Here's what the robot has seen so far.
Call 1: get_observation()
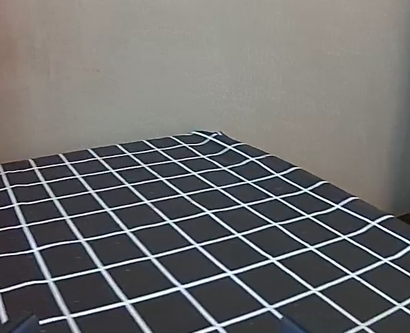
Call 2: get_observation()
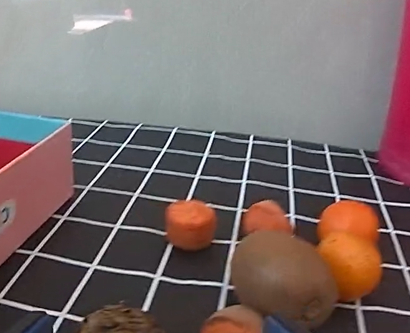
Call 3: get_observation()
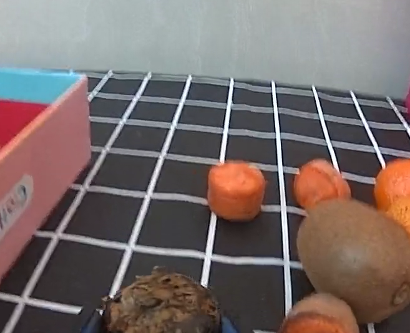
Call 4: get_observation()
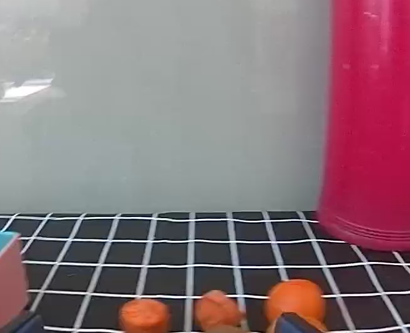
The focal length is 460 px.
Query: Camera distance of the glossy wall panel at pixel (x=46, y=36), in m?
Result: 0.478 m
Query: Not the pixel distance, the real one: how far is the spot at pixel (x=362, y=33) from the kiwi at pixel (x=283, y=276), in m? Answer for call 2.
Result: 0.349 m
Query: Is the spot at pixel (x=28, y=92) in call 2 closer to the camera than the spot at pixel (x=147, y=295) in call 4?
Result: no
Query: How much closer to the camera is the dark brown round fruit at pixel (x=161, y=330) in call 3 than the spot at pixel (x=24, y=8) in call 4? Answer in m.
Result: 0.353 m
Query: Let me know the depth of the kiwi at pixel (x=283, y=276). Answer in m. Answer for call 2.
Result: 0.204 m
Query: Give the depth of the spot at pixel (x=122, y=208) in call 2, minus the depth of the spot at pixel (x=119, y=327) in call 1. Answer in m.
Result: 0.071 m
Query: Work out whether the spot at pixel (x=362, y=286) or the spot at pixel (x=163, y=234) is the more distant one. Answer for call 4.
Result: the spot at pixel (x=163, y=234)
